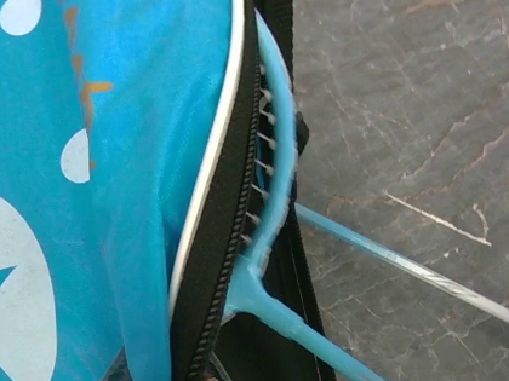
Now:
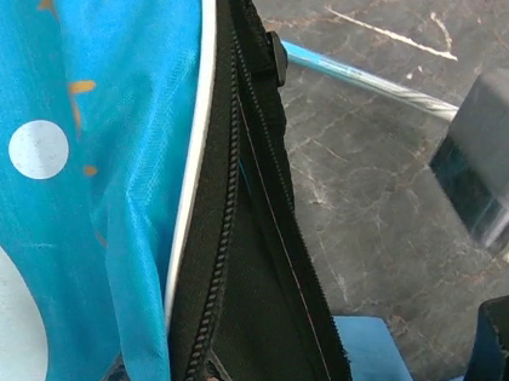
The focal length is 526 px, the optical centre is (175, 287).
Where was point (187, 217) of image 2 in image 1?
moved
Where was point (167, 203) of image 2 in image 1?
moved
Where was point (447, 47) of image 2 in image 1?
[484, 234]
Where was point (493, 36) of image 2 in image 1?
out of view
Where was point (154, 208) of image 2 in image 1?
moved
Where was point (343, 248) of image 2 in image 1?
out of view
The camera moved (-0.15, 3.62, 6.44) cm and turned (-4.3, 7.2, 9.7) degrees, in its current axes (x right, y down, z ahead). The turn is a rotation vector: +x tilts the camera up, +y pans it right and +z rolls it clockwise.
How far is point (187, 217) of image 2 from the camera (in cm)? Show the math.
Same point in image 1: it moved, so can't triangulate
Depth by eye ≈ 11.0 cm
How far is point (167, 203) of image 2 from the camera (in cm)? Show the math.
Same point in image 1: it moved, so can't triangulate
Depth by eye ≈ 11.5 cm
